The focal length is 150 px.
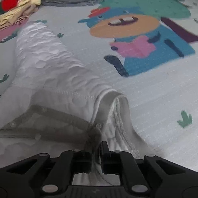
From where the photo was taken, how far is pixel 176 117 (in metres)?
0.190

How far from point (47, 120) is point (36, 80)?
71 mm

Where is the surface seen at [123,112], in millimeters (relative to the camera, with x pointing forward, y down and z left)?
(196, 17, -33)

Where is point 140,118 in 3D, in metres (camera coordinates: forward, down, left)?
(0.195, 0.025, -0.055)

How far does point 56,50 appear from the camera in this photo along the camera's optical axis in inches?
10.17

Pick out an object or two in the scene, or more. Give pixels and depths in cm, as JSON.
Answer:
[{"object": "cartoon-printed play mat", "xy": [168, 103], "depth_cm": 20.2}]

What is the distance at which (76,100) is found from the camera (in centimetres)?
19.7

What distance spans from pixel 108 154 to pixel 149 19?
14.16 inches

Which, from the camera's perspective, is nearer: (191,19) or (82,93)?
(82,93)

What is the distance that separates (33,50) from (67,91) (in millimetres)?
124

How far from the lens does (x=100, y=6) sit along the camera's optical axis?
40.8 cm

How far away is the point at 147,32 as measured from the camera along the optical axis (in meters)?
0.305

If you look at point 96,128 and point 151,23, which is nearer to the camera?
point 96,128

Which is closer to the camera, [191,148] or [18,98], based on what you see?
[191,148]

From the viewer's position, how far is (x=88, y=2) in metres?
0.412

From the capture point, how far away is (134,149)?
15.6cm

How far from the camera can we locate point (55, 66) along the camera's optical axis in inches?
9.03

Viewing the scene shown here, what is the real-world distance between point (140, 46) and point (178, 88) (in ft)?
0.372
